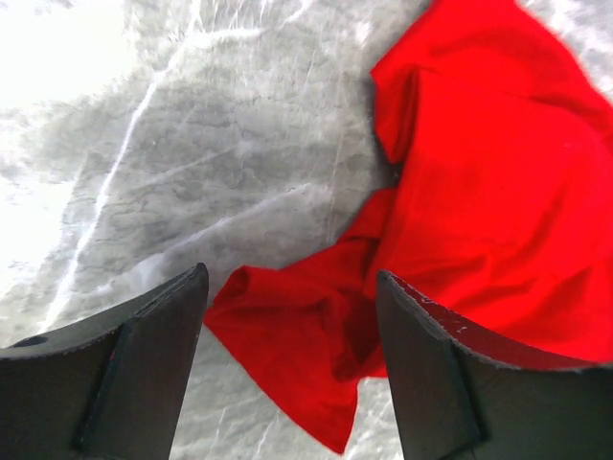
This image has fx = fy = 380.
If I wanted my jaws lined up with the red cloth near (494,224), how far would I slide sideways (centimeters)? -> Right 10.2 cm
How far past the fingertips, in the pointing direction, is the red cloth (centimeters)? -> Approx. 4.4 cm
